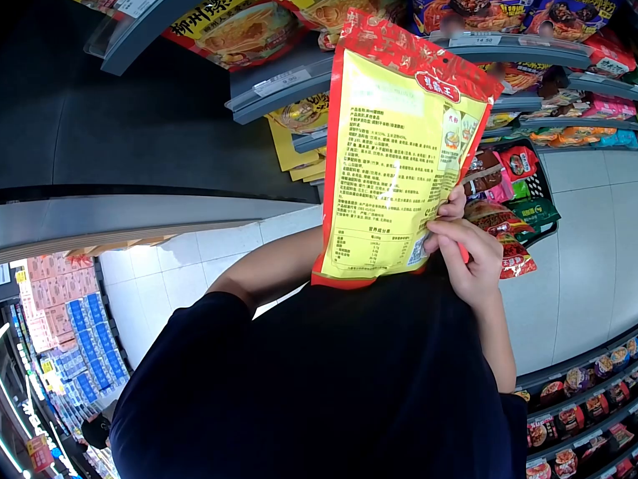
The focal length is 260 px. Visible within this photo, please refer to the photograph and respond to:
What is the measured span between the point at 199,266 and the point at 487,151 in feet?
6.342

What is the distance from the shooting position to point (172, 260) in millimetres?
1939

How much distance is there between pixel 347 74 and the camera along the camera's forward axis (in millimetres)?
166

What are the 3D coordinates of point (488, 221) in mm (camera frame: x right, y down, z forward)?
(478, -55, 610)

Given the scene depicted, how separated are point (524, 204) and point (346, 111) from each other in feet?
2.877

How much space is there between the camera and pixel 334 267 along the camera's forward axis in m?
0.259

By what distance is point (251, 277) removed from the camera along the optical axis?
0.325m

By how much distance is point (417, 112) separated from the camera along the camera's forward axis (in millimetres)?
181

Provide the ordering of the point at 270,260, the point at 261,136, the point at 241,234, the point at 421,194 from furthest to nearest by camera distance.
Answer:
the point at 241,234
the point at 261,136
the point at 270,260
the point at 421,194

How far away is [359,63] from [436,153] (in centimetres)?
10.3

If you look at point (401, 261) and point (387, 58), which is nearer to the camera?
point (387, 58)

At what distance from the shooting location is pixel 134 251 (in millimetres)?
2103

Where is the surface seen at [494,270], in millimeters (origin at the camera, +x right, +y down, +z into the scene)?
(180, 31, 217)

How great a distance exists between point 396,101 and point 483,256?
0.556 ft

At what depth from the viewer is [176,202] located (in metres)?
1.470

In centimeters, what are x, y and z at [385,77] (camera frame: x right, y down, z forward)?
(5.0, -13.1, 17.1)

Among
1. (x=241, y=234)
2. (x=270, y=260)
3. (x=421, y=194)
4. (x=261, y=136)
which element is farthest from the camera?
(x=241, y=234)

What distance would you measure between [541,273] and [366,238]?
4.849ft

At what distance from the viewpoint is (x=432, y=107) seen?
18.3 centimetres

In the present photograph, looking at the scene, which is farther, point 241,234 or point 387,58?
point 241,234

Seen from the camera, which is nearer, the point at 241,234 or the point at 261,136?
the point at 261,136

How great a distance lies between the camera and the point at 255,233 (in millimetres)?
1621

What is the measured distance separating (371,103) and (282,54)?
36.5 centimetres
